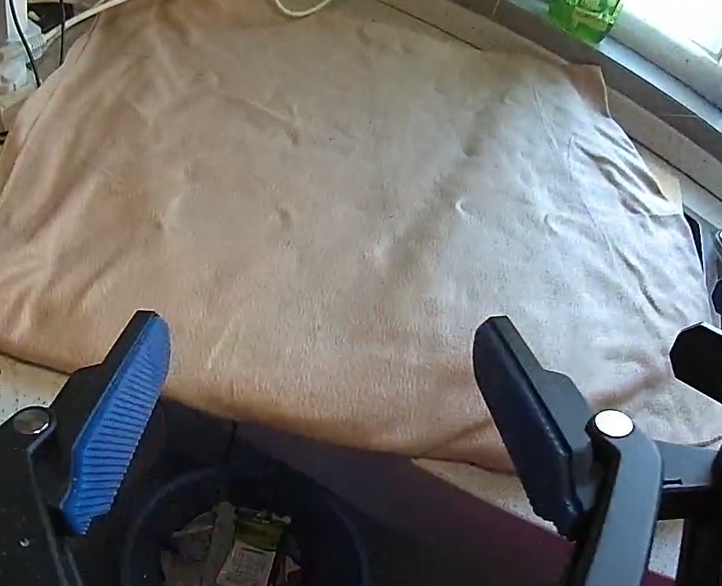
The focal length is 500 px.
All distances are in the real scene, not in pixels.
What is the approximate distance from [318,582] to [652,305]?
524 mm

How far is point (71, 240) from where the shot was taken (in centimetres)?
29.5

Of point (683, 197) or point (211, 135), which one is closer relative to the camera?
point (211, 135)

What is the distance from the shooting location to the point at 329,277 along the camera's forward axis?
1.125ft

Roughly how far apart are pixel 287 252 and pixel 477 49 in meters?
0.501

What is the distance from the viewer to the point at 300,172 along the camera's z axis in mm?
392

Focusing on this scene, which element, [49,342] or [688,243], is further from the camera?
[688,243]

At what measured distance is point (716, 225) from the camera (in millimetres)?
579

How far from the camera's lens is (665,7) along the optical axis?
601 mm

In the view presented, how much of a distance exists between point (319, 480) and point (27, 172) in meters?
0.399

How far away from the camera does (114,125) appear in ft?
1.186

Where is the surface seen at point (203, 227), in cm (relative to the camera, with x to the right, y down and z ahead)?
(-10.8, -4.3, 33.5)

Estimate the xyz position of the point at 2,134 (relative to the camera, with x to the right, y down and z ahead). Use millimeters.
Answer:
(-299, -119, 330)

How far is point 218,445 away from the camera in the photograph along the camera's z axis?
0.598 m

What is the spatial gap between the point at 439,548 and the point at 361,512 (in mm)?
93

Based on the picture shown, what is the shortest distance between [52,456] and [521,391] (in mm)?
86

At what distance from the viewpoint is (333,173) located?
1.322 ft

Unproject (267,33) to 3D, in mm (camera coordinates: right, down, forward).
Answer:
(-102, -288, 504)

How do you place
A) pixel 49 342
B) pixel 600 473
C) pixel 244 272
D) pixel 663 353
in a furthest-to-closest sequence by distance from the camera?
pixel 663 353 → pixel 244 272 → pixel 49 342 → pixel 600 473

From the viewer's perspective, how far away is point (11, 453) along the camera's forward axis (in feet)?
0.215

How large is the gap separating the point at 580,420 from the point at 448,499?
263mm

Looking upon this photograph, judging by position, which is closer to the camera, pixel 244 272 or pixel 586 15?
pixel 244 272

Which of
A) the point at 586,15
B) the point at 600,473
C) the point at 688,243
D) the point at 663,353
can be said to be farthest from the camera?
the point at 586,15
